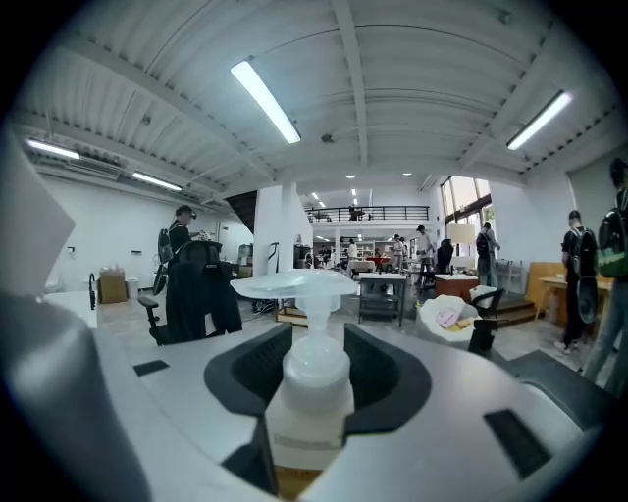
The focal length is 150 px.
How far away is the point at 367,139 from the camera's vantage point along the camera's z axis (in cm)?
203.1

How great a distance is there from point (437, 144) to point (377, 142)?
1.082 metres

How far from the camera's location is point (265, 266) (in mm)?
3566

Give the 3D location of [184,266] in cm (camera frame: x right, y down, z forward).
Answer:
(-78.8, 8.1, 70.8)

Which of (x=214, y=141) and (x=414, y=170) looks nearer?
(x=214, y=141)

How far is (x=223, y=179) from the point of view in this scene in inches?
128.86

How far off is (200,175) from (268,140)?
1.746 m

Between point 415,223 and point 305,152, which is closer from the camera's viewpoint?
point 305,152

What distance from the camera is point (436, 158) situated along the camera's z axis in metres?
2.126

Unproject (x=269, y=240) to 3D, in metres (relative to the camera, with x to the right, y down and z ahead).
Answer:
(-1.208, -0.301, 3.637)

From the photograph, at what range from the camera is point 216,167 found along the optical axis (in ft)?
8.029

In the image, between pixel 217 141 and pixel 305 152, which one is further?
pixel 305 152

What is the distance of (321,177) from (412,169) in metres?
1.818

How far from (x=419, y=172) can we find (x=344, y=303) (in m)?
2.893

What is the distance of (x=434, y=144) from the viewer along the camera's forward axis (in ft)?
5.902

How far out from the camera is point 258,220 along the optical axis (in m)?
3.467

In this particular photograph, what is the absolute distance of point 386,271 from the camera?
2.789 meters
